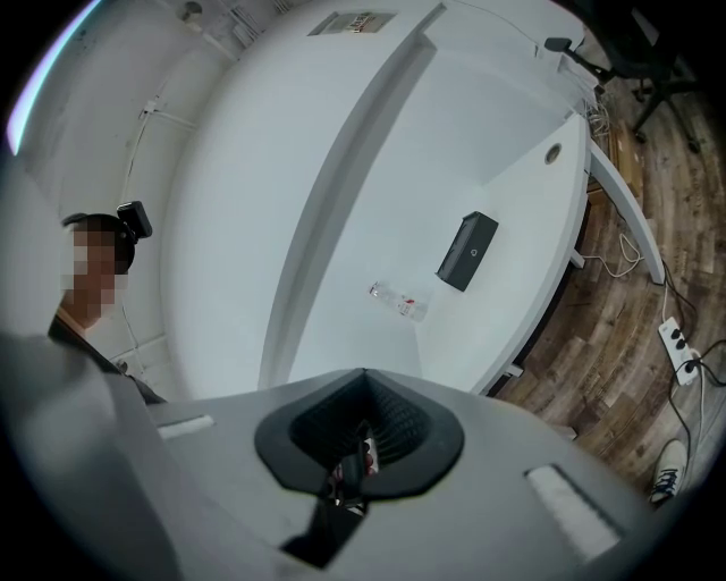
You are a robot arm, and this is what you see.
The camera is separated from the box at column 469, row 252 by 45.8 cm.
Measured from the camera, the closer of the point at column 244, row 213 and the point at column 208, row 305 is the point at column 244, row 213.
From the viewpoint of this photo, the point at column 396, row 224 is 78.1 cm away.
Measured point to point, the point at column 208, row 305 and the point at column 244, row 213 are 71.8 cm apart.
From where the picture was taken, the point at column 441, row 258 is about 76.7 cm away.
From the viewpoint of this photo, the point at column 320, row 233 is 86.1 cm away.
